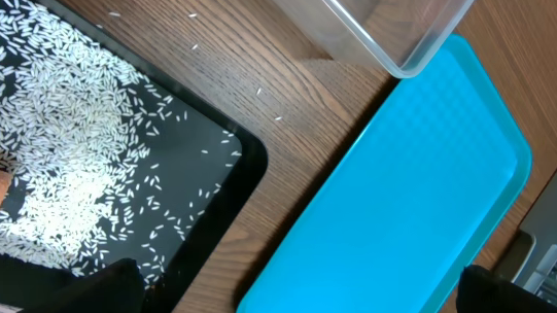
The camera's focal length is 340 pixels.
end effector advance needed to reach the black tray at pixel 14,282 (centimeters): 10.1
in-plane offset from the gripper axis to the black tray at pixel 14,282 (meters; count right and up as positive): -0.202, -0.111
